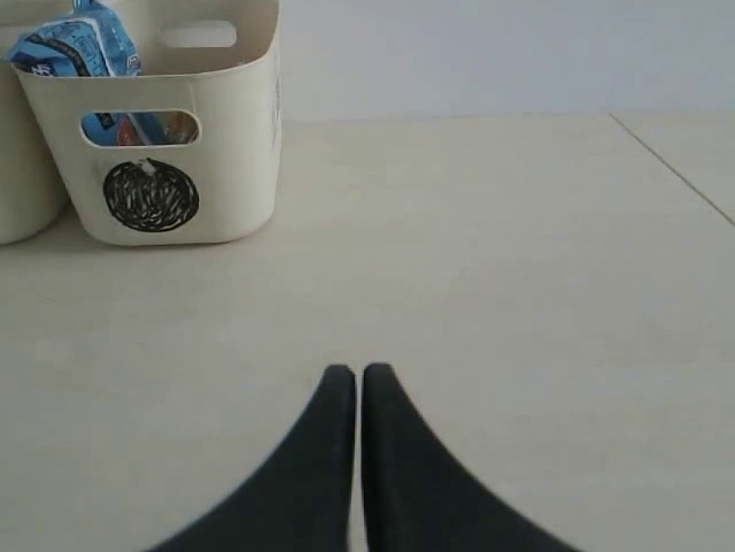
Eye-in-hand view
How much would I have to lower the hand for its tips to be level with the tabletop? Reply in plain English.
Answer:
The drop is 171 mm.
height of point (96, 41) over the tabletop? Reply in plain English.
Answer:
It's 151 mm up.
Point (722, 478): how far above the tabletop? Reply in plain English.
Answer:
Its height is 0 mm.
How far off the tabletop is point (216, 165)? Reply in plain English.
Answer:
It's 77 mm up.
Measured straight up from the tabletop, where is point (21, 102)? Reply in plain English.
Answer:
Its height is 113 mm.
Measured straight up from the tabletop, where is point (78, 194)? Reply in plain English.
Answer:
Its height is 53 mm.
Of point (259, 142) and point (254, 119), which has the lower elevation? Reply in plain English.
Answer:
It's point (259, 142).
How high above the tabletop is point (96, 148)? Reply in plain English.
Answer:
Its height is 94 mm.
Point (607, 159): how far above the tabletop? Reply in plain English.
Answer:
It's 0 mm up.
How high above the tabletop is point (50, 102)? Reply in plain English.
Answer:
It's 129 mm up.
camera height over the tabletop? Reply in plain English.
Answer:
The camera is at 267 mm.
